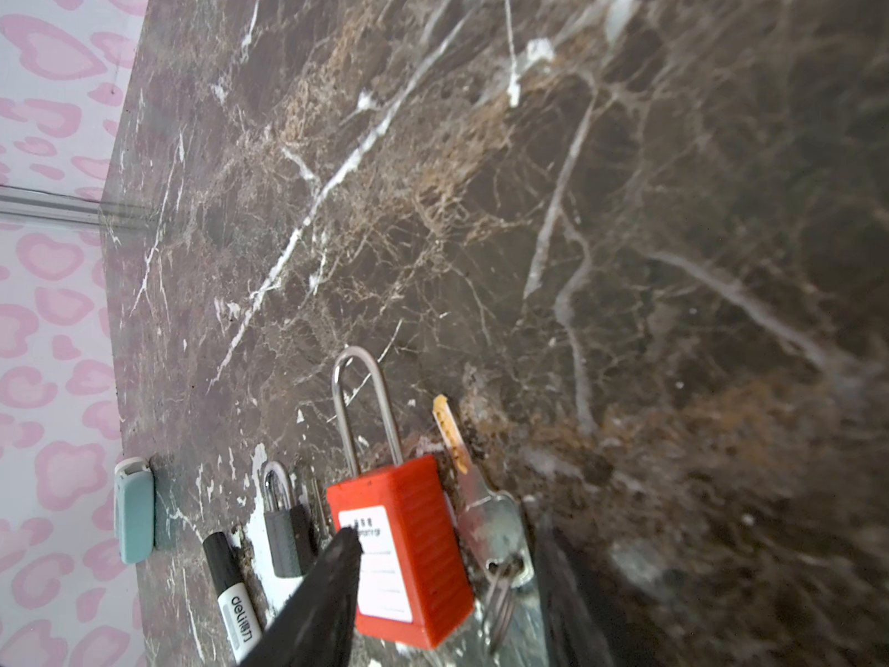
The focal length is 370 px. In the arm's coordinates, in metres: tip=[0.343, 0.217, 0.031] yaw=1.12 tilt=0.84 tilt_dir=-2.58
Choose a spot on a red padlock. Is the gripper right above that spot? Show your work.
Red padlock: at (416, 598)
Where the gripper would land: (491, 514)
Offset right in the image: about -0.011 m
Offset up in the image: about -0.019 m
Image right, in the arm's axes = (cos(yaw), sin(yaw)) = (cos(1.12), sin(1.12)) = (0.436, 0.900)
Image up, in the arm's axes = (-sin(yaw), cos(yaw)) = (-0.900, 0.436)
Move = offset right * image right + offset up * image up = -0.011 * (0.436, 0.900) + (-0.019) * (-0.900, 0.436) = (0.012, -0.018) m
Goal = tip + move = (0.343, 0.217) + (0.012, -0.018) = (0.355, 0.199) m
Length of the move = sqrt(0.012^2 + (-0.018)^2) = 0.022 m
Lined up (within 0.02 m)? 0.022 >= 0.02, so no
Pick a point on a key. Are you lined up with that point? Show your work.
Key: at (490, 519)
Where the gripper would land: (491, 514)
Offset right in the image: about 0.000 m
Offset up in the image: about -0.001 m
Image right, in the arm's axes = (cos(yaw), sin(yaw)) = (cos(1.12), sin(1.12)) = (0.436, 0.900)
Image up, in the arm's axes = (-sin(yaw), cos(yaw)) = (-0.900, 0.436)
Move = offset right * image right + offset up * image up = 0.000 * (0.436, 0.900) + (-0.001) * (-0.900, 0.436) = (0.001, 0.000) m
Goal = tip + move = (0.343, 0.217) + (0.001, 0.000) = (0.344, 0.217) m
Length of the move = sqrt(0.001^2 + 0.000^2) = 0.001 m
Lined up (within 0.02 m)? 0.001 < 0.02, so yes
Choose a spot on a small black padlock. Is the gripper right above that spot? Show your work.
Small black padlock: at (287, 522)
Where the gripper would land: (491, 514)
Offset right in the image: about -0.108 m
Offset up in the image: about -0.037 m
Image right, in the arm's axes = (cos(yaw), sin(yaw)) = (cos(1.12), sin(1.12)) = (0.436, 0.900)
Image up, in the arm's axes = (-sin(yaw), cos(yaw)) = (-0.900, 0.436)
Move = offset right * image right + offset up * image up = -0.108 * (0.436, 0.900) + (-0.037) * (-0.900, 0.436) = (-0.014, -0.113) m
Goal = tip + move = (0.343, 0.217) + (-0.014, -0.113) = (0.329, 0.104) m
Length of the move = sqrt((-0.014)^2 + (-0.113)^2) = 0.114 m
Lined up (within 0.02 m)? 0.114 >= 0.02, so no
